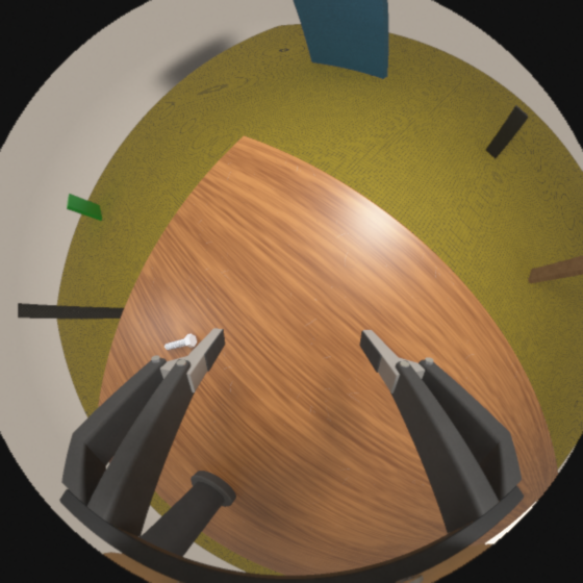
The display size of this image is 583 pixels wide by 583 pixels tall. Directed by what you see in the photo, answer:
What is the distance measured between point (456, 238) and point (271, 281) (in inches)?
45.02

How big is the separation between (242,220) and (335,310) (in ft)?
0.527

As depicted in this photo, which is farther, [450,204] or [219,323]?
[450,204]

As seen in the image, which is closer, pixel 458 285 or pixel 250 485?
pixel 458 285

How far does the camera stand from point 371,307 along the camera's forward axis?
19.7cm

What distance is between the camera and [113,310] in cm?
112.2

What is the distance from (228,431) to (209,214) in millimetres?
310

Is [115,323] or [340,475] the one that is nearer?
[340,475]

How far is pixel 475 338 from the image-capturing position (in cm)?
16.0

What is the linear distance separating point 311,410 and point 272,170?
0.307 metres

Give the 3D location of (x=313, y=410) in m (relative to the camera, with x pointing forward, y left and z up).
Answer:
(0.202, -0.026, -0.137)

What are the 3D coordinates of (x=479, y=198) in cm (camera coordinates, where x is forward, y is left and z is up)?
(77.3, -118.9, 58.9)

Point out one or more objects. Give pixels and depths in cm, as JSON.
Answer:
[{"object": "bolt", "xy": [188, 340], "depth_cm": 23.2}]

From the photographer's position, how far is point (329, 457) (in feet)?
0.627

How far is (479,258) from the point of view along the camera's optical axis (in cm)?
77.5

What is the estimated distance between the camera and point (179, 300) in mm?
259

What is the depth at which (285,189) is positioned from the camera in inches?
9.06

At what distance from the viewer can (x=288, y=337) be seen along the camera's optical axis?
21.6 cm
